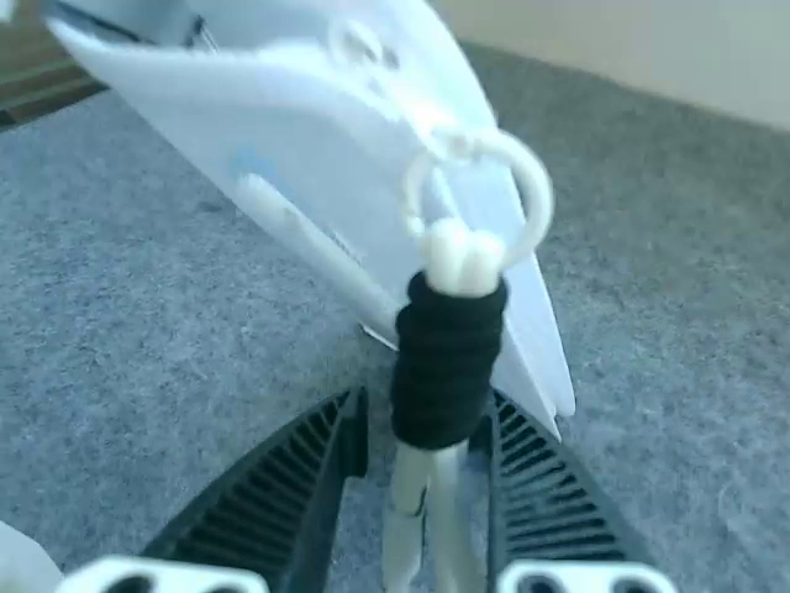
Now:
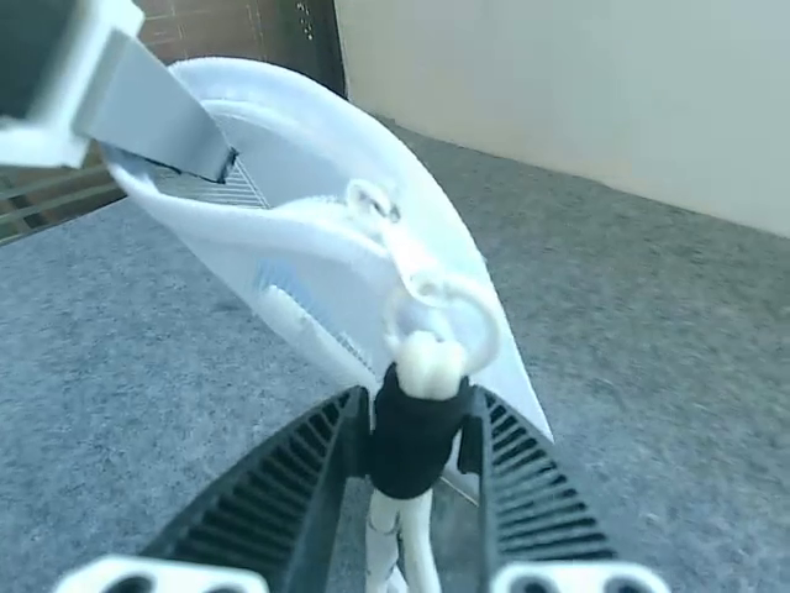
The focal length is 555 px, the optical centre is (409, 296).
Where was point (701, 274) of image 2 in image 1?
[709, 173]
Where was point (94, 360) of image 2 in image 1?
[73, 262]
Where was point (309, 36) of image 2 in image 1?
out of view
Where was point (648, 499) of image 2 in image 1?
[644, 395]
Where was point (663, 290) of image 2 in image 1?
[668, 190]
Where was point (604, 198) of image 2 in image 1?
[610, 93]
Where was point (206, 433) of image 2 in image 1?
[194, 334]
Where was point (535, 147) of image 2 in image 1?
[538, 38]
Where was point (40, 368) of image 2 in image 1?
[17, 271]
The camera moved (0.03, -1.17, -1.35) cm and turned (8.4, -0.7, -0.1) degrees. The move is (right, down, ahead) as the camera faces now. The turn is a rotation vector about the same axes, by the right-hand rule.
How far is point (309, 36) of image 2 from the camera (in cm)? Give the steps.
Same point in image 1: out of view, so can't triangulate
Depth by eye ≈ 68.4 cm
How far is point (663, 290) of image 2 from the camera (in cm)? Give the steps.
Same point in image 1: (668, 190)
Lens distortion: small
With the camera's turn undone = (668, 190) rotated by (-8.4, 0.7, 0.1) degrees = (672, 273)
Shift in y = 273 - 290 = -17 px
Pixels from centre = 273 - 296 = -23 px
Depth = (focal length * move down - pixels from centre * move ahead) / shift = (555 * (-1.17) - (-23) * (-1.35)) / (-17) = (-649.35 - 31.05) / (-17) = -680.4 / (-17) = 40.0 cm
